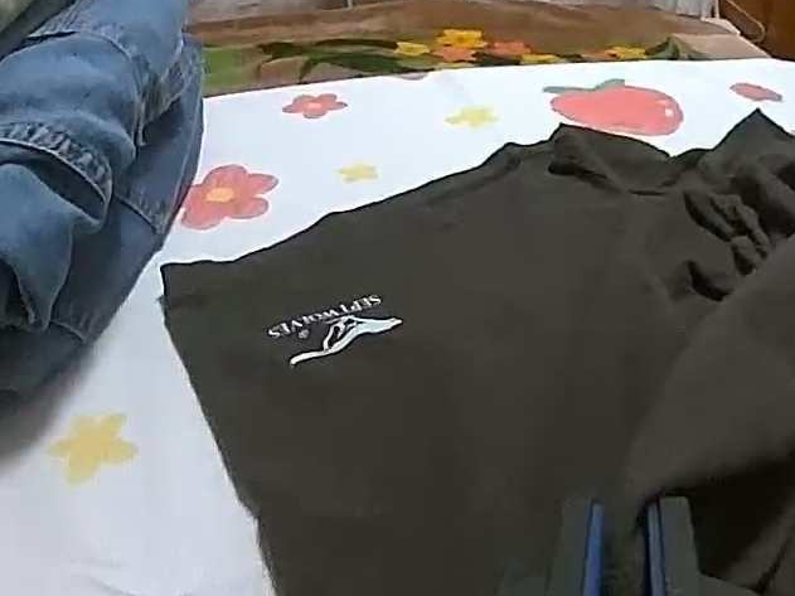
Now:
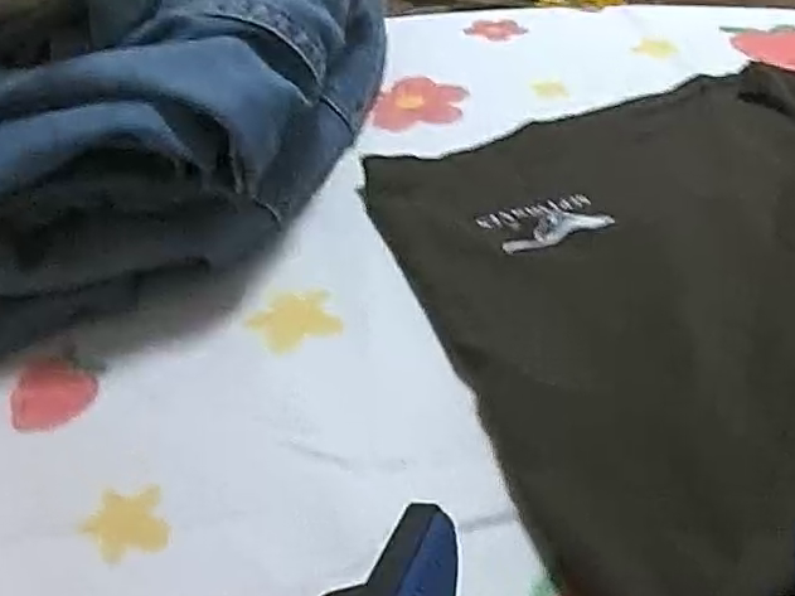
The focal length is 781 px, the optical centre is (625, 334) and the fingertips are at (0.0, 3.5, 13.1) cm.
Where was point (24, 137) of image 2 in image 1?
out of view
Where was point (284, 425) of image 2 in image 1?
[82, 558]
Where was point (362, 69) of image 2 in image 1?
[167, 168]
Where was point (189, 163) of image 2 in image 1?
out of view
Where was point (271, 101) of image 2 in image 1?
[53, 230]
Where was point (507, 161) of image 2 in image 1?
[301, 260]
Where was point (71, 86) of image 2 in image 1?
out of view
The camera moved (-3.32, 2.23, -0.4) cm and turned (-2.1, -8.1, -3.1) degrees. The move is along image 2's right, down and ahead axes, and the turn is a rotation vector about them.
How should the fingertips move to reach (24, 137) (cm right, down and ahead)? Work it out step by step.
Same point in image 1: out of view, so can't triangulate
Estimated depth: about 16.8 cm
Right of the camera: about -17.1 cm
Down from the camera: about -5.6 cm
Offset = (right, down, depth) - fingertips = (-17.1, -5.6, 16.8) - (0.0, 3.5, 13.1) = (-17.1, -9.1, 3.7) cm
Would the fingertips close on that exact spot? no
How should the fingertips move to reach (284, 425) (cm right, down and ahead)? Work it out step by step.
Same point in image 1: (82, 558)
Lens distortion: too large to triangulate
Estimated depth: about 18.8 cm
Right of the camera: about -8.9 cm
Down from the camera: about 2.4 cm
Offset = (right, down, depth) - fingertips = (-8.9, 2.4, 18.8) - (0.0, 3.5, 13.1) = (-8.9, -1.1, 5.7) cm
Would the fingertips close on that exact spot? no
